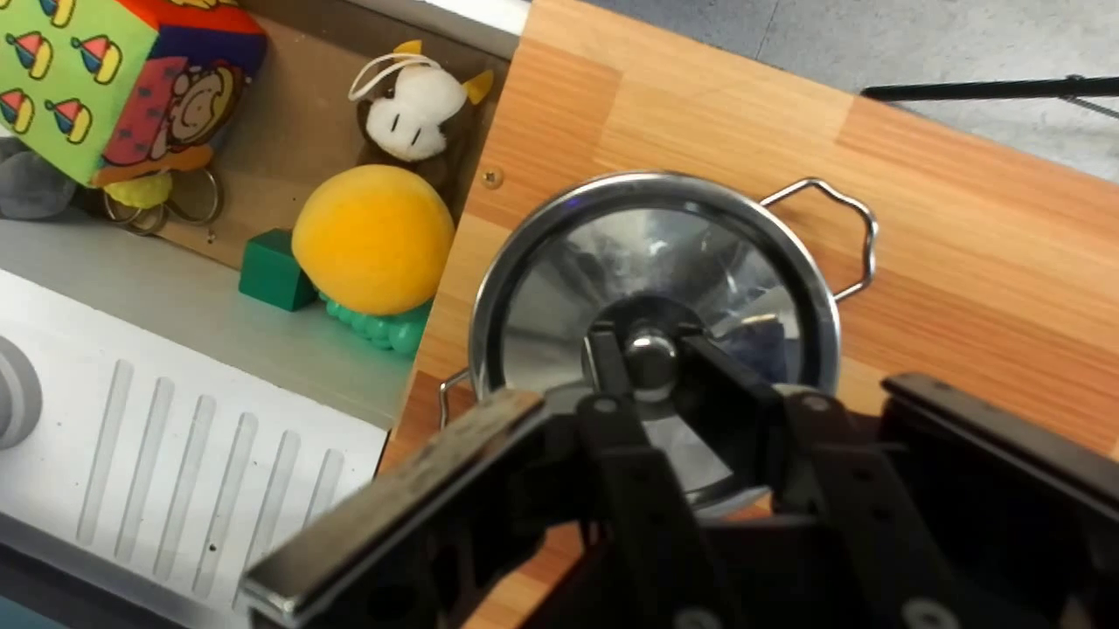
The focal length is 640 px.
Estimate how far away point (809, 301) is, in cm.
17.2
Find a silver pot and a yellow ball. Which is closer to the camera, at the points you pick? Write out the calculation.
Silver pot: at (650, 252), depth ≈ 17.5 cm
Yellow ball: at (374, 228), depth ≈ 25.9 cm
Depths: 17.5 < 25.9
Closer to the camera: silver pot
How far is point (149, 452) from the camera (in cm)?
26.7
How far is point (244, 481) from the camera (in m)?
0.26
